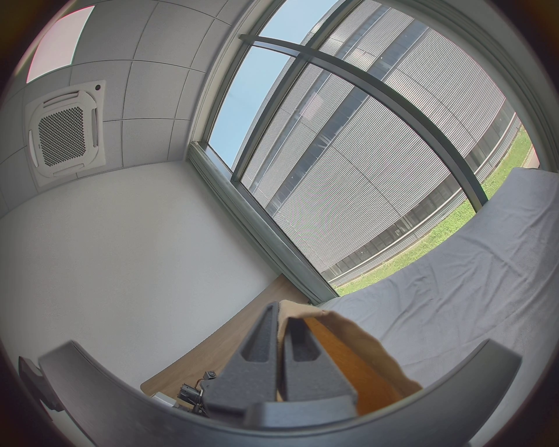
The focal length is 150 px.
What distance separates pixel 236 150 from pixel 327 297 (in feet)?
6.139

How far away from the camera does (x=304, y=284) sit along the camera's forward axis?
1348 mm

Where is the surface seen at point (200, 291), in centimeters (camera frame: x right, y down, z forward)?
(-62.0, 53.1, 104.6)

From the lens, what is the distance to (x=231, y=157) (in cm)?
174.9

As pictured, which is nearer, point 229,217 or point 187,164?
point 229,217

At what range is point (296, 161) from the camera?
1241 millimetres

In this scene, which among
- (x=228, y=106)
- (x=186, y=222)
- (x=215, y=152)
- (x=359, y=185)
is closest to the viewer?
(x=359, y=185)

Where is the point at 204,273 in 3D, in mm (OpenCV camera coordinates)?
(-635, 418, 1159)

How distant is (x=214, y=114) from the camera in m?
1.632

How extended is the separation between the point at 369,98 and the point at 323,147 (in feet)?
1.660

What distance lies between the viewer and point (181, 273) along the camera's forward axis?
1.057 metres

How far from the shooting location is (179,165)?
6.034 ft

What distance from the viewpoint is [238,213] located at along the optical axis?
1546mm

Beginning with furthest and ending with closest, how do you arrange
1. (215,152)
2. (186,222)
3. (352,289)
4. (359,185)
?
1. (215,152)
2. (186,222)
3. (352,289)
4. (359,185)

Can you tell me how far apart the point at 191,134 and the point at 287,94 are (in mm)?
1386

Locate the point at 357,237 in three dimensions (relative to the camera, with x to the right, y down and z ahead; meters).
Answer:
(0.616, 0.109, 1.107)

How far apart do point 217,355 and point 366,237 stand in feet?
4.474

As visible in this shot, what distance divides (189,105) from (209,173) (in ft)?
2.954

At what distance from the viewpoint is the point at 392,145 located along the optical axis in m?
0.781

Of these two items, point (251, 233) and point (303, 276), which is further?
point (251, 233)

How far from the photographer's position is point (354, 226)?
3.612ft

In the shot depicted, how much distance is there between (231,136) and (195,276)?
1599mm
